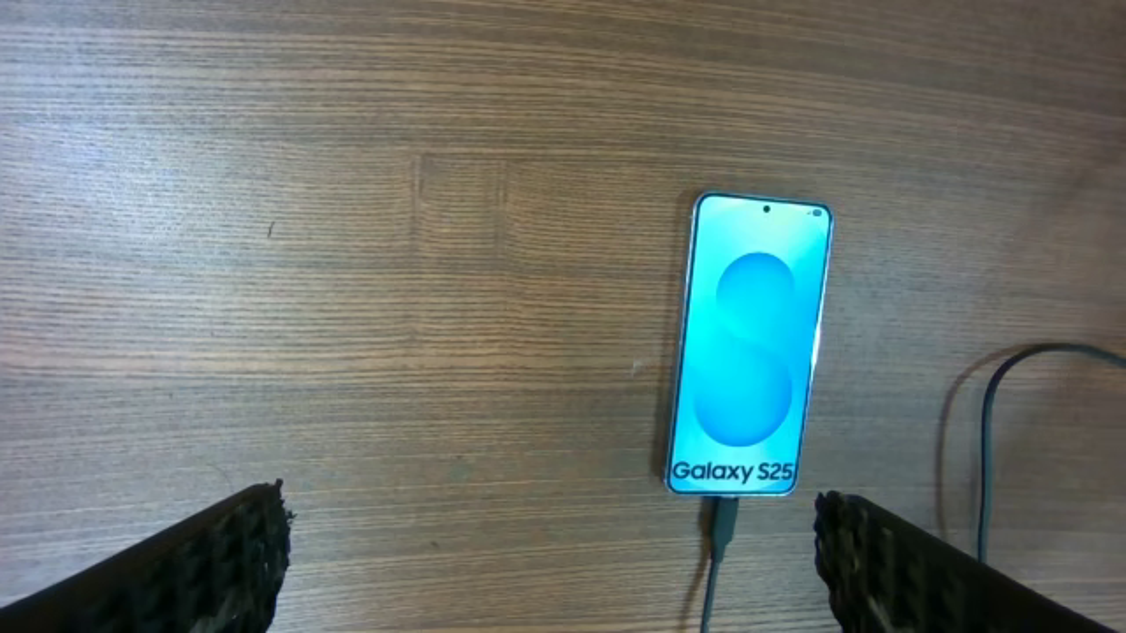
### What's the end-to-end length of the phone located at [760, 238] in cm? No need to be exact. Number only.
14

